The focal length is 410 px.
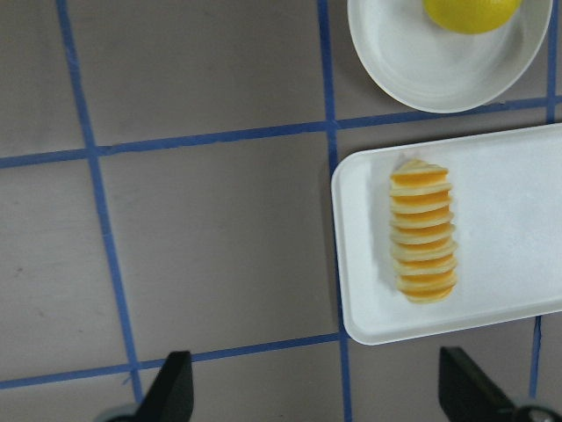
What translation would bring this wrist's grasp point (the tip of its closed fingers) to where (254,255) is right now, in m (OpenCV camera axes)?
(-0.043, -0.010, 0.280)

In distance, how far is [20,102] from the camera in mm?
383

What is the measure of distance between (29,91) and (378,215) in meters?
0.36

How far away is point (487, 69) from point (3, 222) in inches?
20.08

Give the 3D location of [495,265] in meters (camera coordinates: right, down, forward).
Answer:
(0.245, 0.062, 0.470)

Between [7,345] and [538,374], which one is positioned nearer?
[7,345]

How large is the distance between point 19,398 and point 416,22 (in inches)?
22.89

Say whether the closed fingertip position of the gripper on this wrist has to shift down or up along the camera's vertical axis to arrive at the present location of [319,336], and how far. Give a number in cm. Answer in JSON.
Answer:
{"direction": "down", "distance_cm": 8.6}

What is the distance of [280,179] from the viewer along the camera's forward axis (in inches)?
16.70

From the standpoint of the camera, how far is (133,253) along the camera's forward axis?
16.81 inches

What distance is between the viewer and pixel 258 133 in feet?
1.35

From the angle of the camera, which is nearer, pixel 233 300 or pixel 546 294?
pixel 233 300

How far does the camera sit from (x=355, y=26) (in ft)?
1.24

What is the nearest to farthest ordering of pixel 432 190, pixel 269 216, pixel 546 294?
pixel 432 190, pixel 269 216, pixel 546 294

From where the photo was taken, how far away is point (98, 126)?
39.5cm

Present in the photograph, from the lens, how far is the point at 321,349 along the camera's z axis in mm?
475

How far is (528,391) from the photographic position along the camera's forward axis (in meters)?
0.52

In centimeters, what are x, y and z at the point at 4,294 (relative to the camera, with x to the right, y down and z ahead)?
(-29.0, 8.7, 42.3)

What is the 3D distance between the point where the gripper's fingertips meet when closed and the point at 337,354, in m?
0.34

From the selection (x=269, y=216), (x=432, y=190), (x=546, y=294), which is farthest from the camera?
(x=546, y=294)

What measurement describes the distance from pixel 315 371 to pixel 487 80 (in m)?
0.37

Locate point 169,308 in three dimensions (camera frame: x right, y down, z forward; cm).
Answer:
(-12.4, 10.6, 44.4)

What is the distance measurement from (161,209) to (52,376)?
8.98 inches

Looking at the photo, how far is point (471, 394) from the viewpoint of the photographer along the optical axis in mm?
119

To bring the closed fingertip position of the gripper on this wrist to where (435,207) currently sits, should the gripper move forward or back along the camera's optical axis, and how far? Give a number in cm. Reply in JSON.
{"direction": "forward", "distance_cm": 24.0}

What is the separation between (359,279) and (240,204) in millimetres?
157

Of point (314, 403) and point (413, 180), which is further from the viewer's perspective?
point (314, 403)
